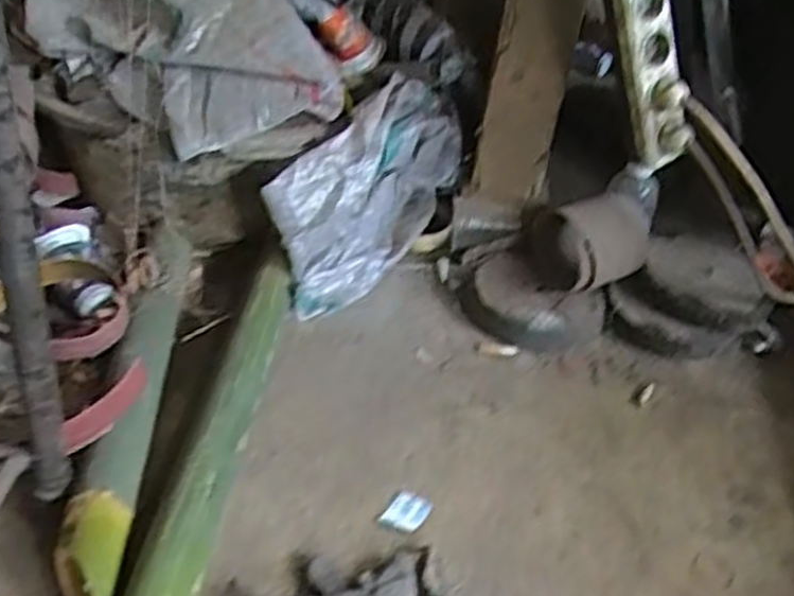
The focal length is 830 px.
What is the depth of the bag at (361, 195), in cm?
97.6
